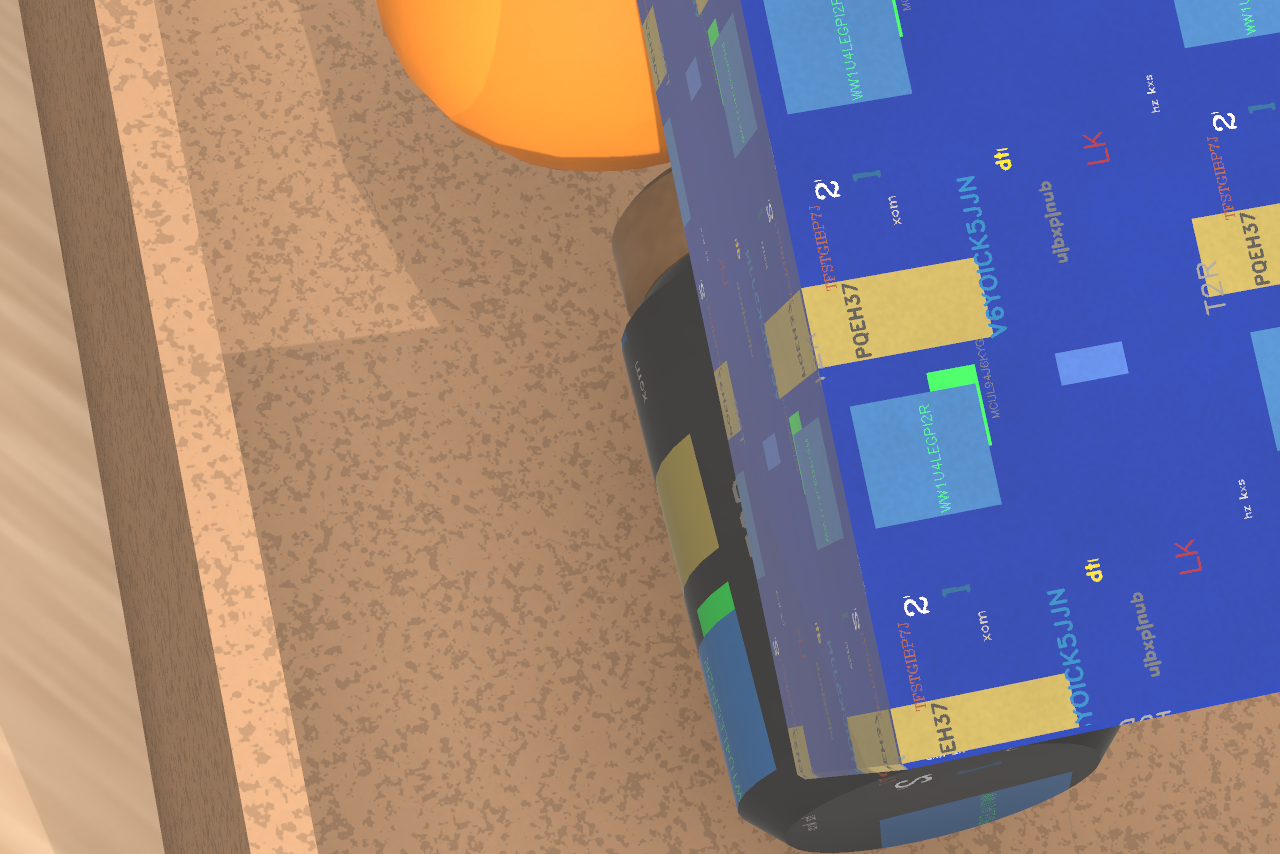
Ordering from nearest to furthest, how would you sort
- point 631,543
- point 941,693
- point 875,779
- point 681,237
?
point 941,693
point 875,779
point 681,237
point 631,543

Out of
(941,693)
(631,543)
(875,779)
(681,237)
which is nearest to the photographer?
(941,693)

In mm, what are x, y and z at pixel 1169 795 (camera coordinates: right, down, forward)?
(88, 61, 469)

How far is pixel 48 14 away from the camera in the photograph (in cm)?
43.3

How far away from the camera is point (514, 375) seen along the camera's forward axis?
47.8cm

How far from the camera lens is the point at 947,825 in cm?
44.5

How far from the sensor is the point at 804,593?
0.36 metres

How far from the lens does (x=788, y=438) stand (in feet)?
1.17

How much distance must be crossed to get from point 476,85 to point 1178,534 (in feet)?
0.46

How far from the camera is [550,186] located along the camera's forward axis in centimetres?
49.5

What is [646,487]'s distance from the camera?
1.556ft

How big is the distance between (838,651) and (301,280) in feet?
0.53

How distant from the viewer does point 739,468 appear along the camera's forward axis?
390mm

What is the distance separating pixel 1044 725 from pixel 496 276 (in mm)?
181

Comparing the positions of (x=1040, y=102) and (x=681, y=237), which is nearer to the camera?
(x=1040, y=102)

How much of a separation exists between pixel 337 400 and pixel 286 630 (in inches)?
1.65

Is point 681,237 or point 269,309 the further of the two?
point 269,309

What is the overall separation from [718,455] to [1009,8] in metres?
0.10

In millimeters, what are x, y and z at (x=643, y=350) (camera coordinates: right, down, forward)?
(1, -12, 444)

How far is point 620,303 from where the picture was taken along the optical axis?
0.49 metres

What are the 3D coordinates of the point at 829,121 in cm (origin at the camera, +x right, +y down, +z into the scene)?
(2.3, -3.7, 33.8)

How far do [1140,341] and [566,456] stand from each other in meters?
0.15
